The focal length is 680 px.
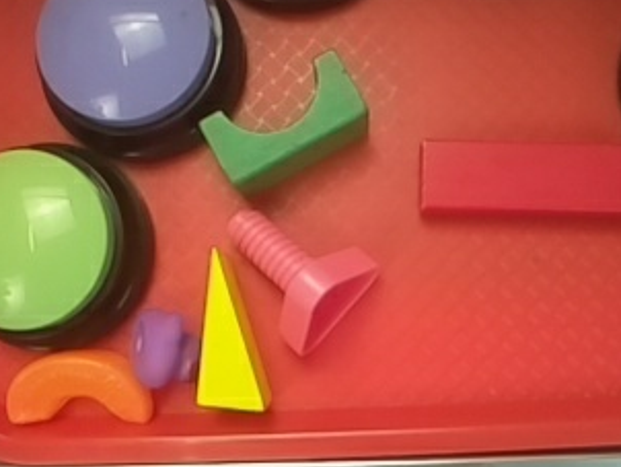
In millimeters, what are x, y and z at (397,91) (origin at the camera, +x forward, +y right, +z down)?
(298, 37, -61)

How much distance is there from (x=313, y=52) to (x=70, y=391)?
176mm

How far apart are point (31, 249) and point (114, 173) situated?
1.77 inches

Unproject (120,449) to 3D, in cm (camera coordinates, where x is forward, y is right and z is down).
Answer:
(27.3, -7.8, 8.7)

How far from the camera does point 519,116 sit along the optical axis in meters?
0.29

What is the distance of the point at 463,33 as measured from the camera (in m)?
0.30

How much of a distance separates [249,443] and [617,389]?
0.511ft

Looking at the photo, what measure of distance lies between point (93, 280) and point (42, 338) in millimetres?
37

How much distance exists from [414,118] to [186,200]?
4.07 inches

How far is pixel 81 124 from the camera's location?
28.5 centimetres

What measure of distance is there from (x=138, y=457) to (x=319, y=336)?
0.09 m

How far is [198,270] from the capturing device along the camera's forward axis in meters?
0.29

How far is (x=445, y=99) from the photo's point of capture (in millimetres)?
295

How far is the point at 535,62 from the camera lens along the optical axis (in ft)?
0.97

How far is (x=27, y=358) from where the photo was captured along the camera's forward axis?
11.68 inches

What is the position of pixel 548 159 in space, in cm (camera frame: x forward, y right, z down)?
(27.1, 9.5, -3.1)

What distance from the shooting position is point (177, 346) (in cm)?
27.3

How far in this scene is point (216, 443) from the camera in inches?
10.61
